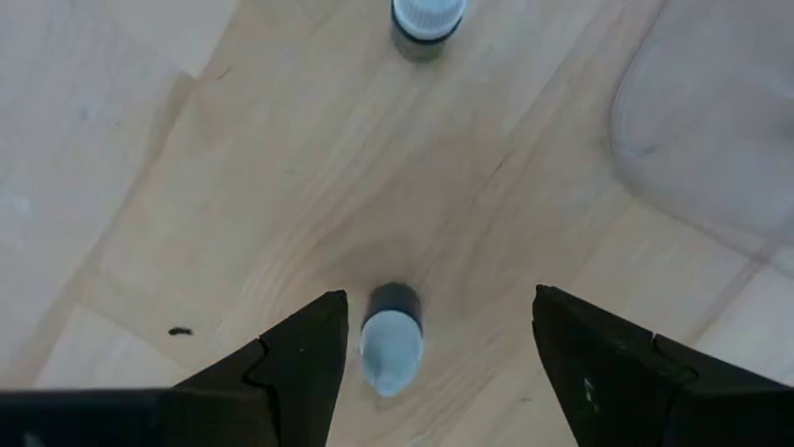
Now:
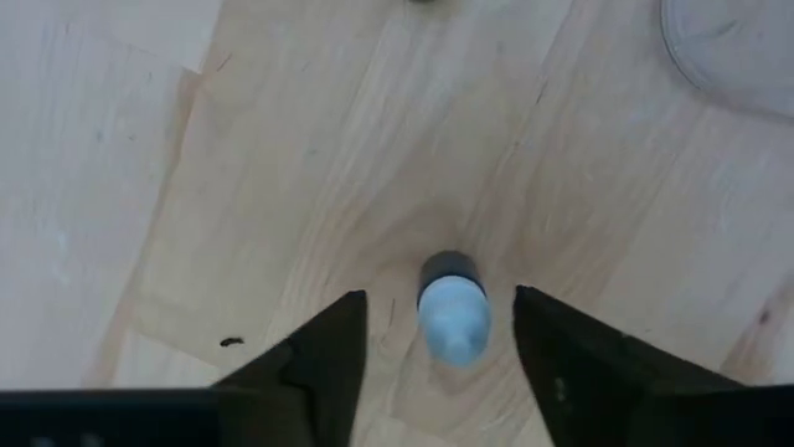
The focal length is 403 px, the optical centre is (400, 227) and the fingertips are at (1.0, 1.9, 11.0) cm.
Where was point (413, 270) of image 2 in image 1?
[364, 293]
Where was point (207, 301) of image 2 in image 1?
[164, 289]
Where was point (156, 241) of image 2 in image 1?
[123, 222]
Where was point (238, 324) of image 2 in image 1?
[190, 316]
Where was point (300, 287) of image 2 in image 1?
[257, 291]
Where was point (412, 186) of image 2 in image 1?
[377, 218]
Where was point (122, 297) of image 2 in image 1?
[76, 272]
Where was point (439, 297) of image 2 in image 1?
[380, 328]
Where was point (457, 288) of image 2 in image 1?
[397, 322]
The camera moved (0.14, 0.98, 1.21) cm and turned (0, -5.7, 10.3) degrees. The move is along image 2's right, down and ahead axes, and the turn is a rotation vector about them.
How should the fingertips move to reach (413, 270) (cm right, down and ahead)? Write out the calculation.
Match in image 1: (364, 293)
Lens distortion: small
With the camera's turn undone = (364, 293) rotated by (0, 5.7, -10.3) degrees = (416, 295)
Disparity in y = 295 - 270 = 25 px
Pixels from centre = 295 - 227 = 68 px
Depth = (focal length × move down - pixels from centre × move ahead) / disparity = (403 × 0.98 - 68 × 1.21) / 25 = (394.94 - 82.28) / 25 = 312.66 / 25 = 12.5 cm
Right of the camera = (x - centre x) × depth / focal length = (413 - 400) × 12.5 / 403 = 0.4 cm
Down from the camera = (y - centre y) × depth / focal length = (270 - 227) × 12.5 / 403 = 1.3 cm
From the fingertips = (right, down, depth) - fingertips = (0.4, 1.3, 12.5) - (1.0, 1.9, 11.0) = (-0.6, -0.6, 1.5) cm
Would closing now pinch that exact spot? no
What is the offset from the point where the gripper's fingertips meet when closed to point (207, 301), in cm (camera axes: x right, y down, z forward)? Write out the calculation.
Match in image 1: (164, 289)
Lens distortion: small, but the shift is too small to rely on once the turn is undone
Depth by eye ≈ 13.3 cm
Right of the camera = (x - centre x) × depth / focal length = (207 - 400) × 13.3 / 403 = -6.4 cm
Down from the camera = (y - centre y) × depth / focal length = (301 - 227) × 13.3 / 403 = 2.4 cm
From the fingertips = (right, down, depth) - fingertips = (-6.4, 2.4, 13.3) - (1.0, 1.9, 11.0) = (-7.4, 0.5, 2.3) cm
Would closing now pinch that exact spot? no
